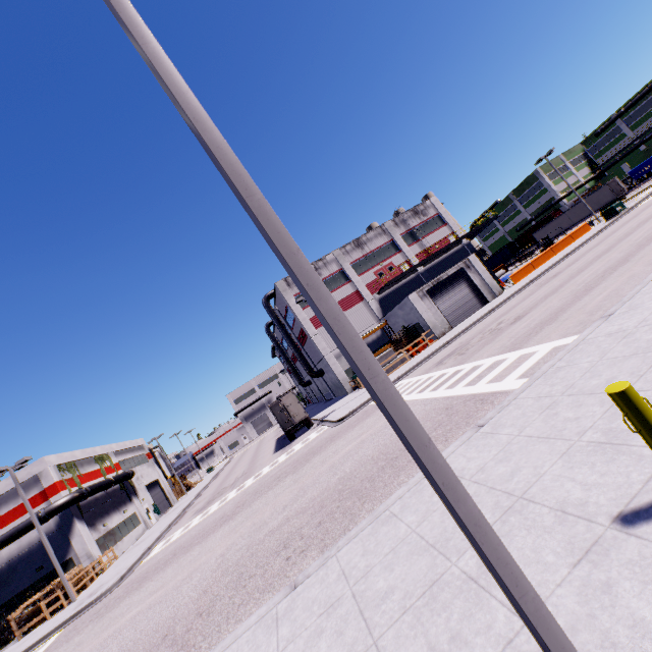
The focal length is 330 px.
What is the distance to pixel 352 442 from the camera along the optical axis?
49.1 feet

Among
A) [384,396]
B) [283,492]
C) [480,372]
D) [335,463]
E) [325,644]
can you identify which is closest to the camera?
[384,396]

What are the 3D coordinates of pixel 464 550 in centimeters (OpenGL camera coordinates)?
(181, -294, -427)

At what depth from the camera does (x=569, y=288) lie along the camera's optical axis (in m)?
16.3

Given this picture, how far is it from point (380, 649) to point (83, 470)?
39.9 m

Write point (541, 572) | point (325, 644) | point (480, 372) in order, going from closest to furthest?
1. point (541, 572)
2. point (325, 644)
3. point (480, 372)

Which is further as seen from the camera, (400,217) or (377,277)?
(400,217)

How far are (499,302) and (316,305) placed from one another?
28.2 metres

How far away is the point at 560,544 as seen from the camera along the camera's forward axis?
349cm

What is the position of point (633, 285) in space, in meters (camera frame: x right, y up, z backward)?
(10.11, 1.33, -10.73)

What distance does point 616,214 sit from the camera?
32281mm

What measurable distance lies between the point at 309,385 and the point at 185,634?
46.1 metres

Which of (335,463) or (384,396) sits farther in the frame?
(335,463)

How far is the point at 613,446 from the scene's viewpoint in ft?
14.2

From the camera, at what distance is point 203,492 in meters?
39.1

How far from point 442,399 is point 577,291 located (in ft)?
28.2

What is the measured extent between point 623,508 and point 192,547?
17.9 m

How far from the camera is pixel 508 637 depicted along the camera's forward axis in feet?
9.75

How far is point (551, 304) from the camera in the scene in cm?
1573

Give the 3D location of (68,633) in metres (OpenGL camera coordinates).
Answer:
(-12.06, -14.40, -15.28)

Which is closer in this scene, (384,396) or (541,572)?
(384,396)

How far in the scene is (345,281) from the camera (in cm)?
3891

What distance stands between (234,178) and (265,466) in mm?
26786
